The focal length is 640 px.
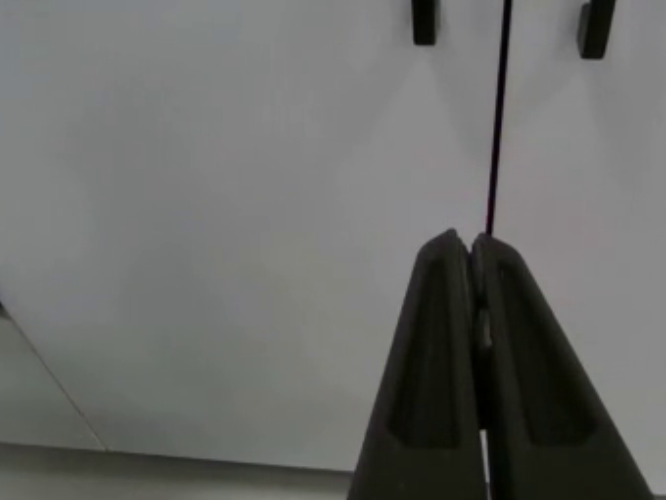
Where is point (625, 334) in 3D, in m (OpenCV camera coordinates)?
(0.202, 0.059, 0.414)

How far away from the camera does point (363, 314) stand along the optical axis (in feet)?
1.497

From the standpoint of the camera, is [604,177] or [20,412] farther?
[20,412]

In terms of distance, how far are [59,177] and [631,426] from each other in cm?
45.8

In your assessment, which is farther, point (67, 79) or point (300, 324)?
point (300, 324)

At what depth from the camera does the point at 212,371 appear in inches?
21.61

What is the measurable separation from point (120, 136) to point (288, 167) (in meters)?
0.098

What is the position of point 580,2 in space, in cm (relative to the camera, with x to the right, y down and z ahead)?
(11.0, -11.0, 27.4)

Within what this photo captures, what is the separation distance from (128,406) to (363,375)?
0.246m

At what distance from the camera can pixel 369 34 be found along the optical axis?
310mm

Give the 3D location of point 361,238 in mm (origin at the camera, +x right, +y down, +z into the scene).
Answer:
(19, -7, 404)

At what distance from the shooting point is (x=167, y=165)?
39.8 cm

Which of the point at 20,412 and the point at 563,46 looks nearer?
the point at 563,46

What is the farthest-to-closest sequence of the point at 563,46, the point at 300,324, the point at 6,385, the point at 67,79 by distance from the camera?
the point at 6,385 > the point at 300,324 > the point at 67,79 > the point at 563,46

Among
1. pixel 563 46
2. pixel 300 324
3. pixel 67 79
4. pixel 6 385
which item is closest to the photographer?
pixel 563 46

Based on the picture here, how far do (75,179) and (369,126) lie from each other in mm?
196

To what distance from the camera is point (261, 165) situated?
0.382m

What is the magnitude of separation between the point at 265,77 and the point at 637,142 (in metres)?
0.196

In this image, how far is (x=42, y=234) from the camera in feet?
1.529

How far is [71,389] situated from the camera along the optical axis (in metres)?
0.617

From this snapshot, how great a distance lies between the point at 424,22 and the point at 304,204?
5.82 inches

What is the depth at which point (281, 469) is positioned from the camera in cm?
74.5

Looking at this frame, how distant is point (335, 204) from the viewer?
389 mm
